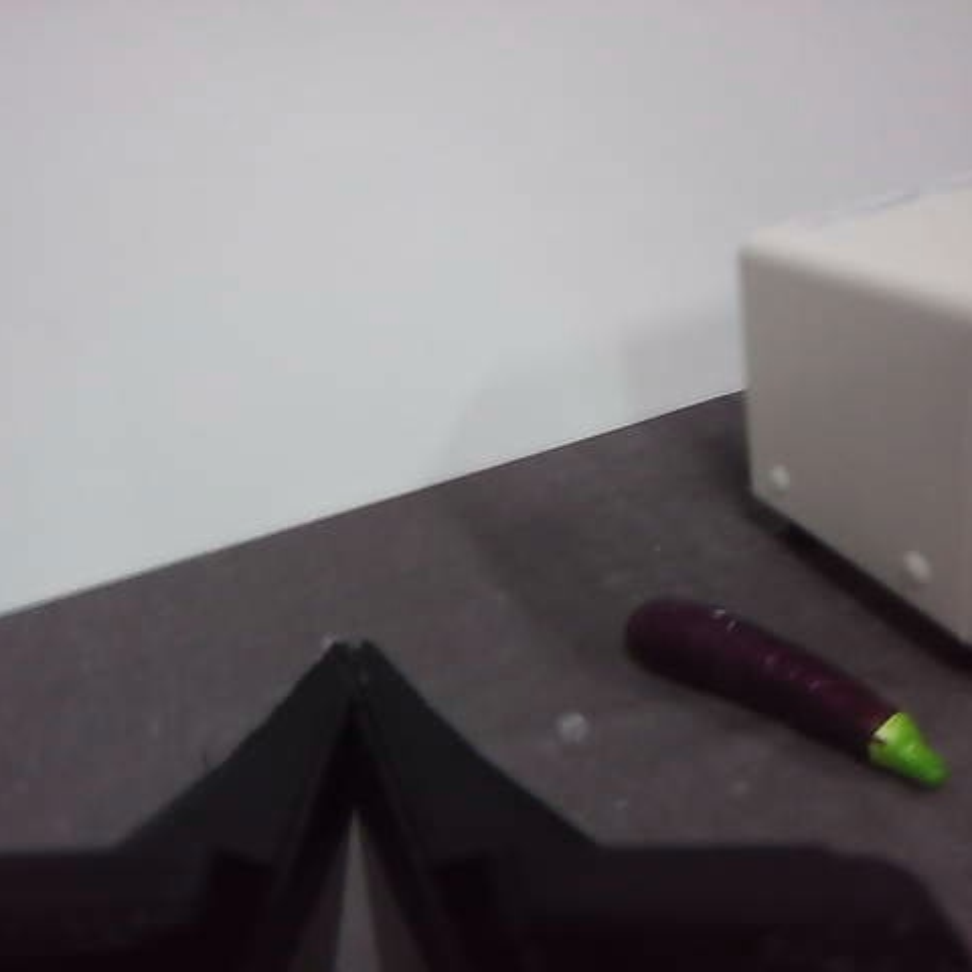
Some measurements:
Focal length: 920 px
**Check whether the width of the purple eggplant is under 0.7 inches.**
No

**What's the spatial distance between the oven at [871, 403] and the purple eggplant at [770, 681]? Use a full sentence.**
The purple eggplant lies at a distance from the oven of about 6 inches.

